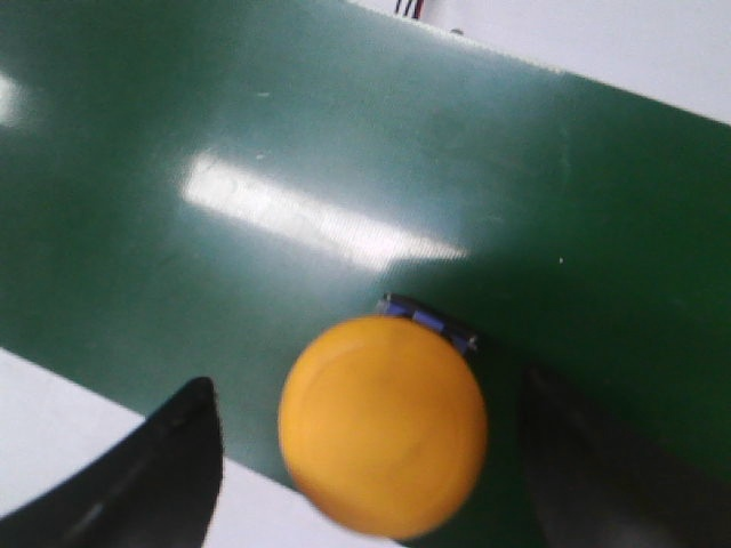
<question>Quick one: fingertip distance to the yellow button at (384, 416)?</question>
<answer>0.013 meters</answer>
